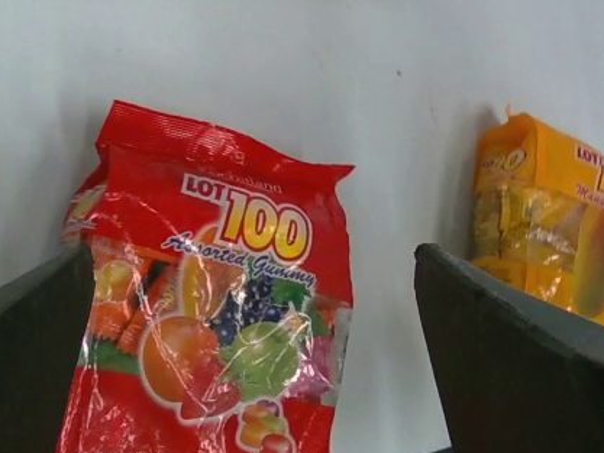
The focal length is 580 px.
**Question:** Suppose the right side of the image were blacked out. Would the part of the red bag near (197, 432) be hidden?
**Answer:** no

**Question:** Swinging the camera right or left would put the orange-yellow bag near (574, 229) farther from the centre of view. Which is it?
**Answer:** left

